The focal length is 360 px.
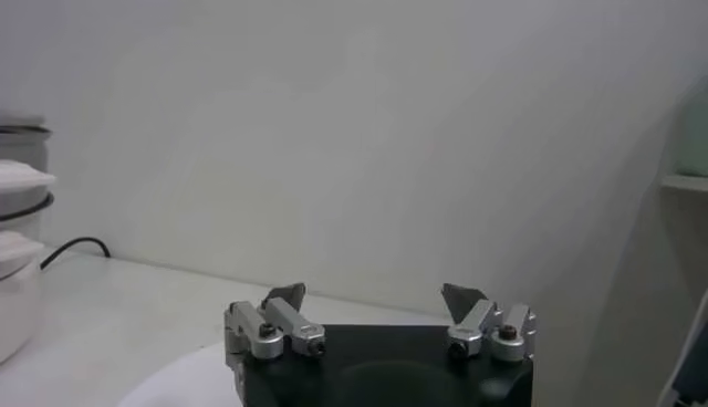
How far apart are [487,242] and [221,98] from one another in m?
0.478

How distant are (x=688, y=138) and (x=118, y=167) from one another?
0.883 m

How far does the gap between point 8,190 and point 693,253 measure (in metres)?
0.846

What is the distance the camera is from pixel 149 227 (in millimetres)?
615

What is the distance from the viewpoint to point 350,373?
133 mm

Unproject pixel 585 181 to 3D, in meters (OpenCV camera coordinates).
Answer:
(0.344, -0.035, 0.544)

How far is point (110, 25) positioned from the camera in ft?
1.870

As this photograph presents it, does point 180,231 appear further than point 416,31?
Yes

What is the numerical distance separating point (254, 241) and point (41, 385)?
0.316 m

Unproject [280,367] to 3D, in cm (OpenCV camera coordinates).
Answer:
(-2.9, 6.1, 13.5)

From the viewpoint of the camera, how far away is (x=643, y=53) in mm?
510

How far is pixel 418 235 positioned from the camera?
57.8cm

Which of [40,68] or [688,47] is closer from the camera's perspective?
[688,47]

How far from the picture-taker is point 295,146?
573 mm

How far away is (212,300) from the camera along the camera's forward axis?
534mm

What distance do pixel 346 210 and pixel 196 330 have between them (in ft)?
0.886

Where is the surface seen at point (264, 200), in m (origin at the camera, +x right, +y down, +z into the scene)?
(-0.152, -0.007, 0.591)

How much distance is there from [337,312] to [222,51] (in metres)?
0.443

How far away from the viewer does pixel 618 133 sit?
1.737ft

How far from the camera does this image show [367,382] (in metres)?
0.128
